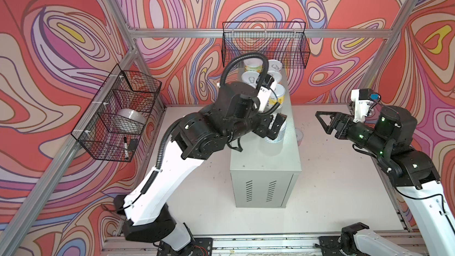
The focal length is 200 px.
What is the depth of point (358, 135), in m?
0.52
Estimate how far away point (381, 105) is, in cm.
102.8
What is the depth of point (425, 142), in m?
0.76
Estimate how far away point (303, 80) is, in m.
1.17
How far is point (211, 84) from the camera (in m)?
1.17
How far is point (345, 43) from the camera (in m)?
0.99
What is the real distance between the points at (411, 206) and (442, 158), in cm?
43.3
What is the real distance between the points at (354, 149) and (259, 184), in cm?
31.1
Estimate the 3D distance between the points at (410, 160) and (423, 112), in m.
0.49
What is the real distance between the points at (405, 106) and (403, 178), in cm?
60.0
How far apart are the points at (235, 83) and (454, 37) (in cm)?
77.9
